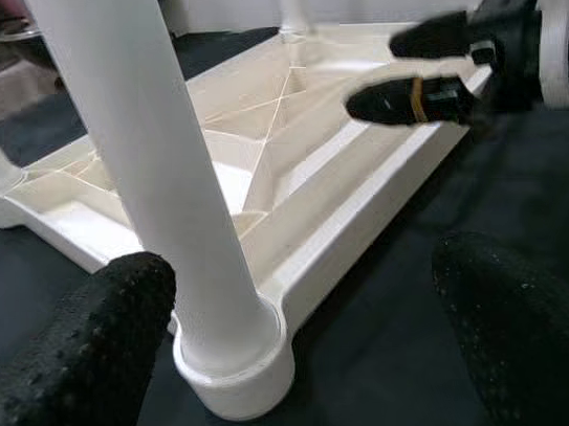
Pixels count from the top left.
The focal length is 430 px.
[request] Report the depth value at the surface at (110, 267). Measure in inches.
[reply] The surface at (110, 267) is at a depth of 3.3 in.
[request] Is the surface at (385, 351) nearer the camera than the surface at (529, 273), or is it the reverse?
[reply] Looking at the surface at (385, 351) and the surface at (529, 273), what sits nearer the lens is the surface at (529, 273).
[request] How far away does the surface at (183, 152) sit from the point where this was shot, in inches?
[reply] Judging by eye, the surface at (183, 152) is 5.6 in from the camera.
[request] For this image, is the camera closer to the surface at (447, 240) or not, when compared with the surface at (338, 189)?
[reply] Yep.
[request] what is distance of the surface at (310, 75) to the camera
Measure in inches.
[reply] The surface at (310, 75) lies at roughly 20.3 in from the camera.
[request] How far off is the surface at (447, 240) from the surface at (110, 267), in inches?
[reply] The direct distance between the surface at (110, 267) and the surface at (447, 240) works out to 2.8 in.
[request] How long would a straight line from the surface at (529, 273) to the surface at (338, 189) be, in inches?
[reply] The surface at (529, 273) and the surface at (338, 189) sit about 8.5 in from each other.
